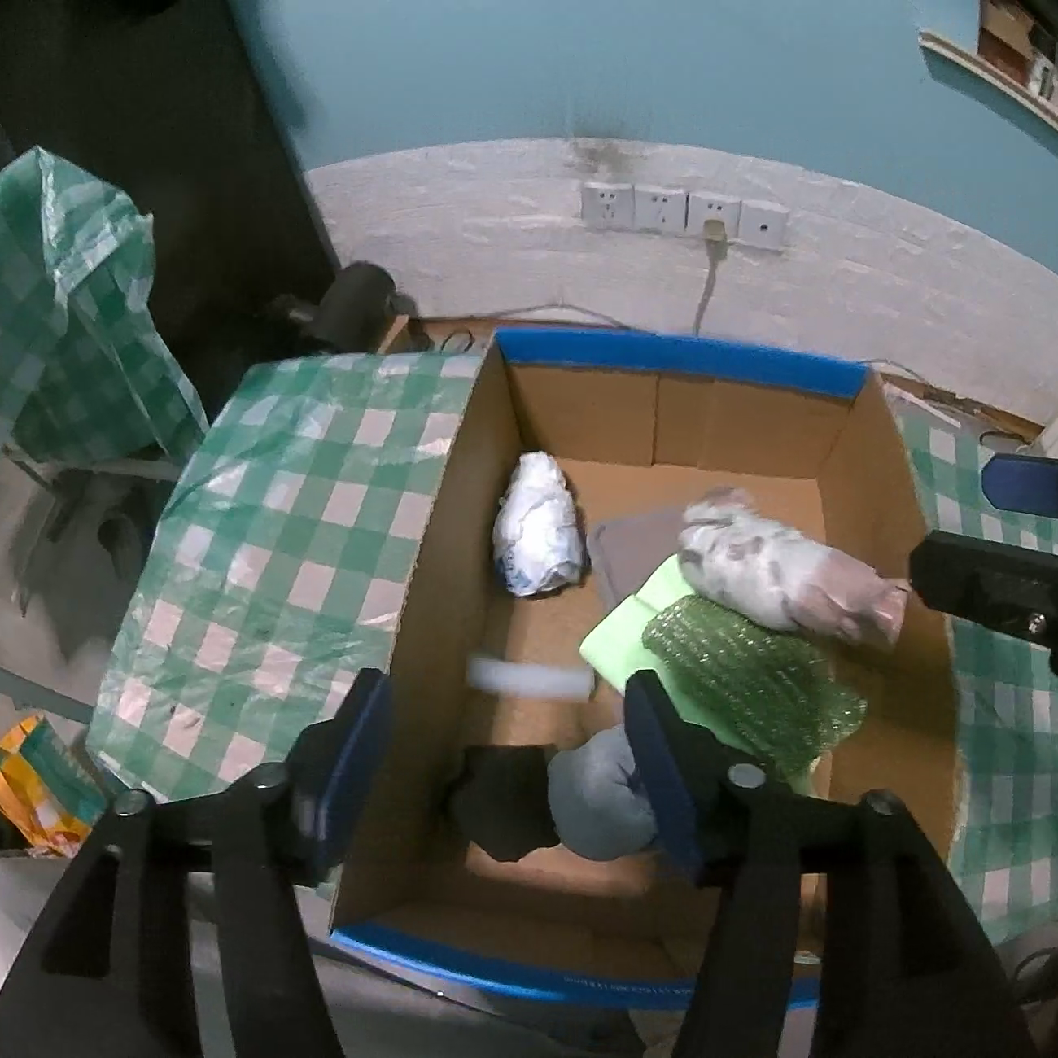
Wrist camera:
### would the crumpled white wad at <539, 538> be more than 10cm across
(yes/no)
no

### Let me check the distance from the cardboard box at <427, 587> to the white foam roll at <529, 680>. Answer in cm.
10.1cm

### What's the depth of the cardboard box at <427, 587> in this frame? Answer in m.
0.208m

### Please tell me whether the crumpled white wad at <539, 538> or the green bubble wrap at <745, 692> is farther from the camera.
the crumpled white wad

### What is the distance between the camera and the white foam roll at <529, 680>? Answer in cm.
27.6cm

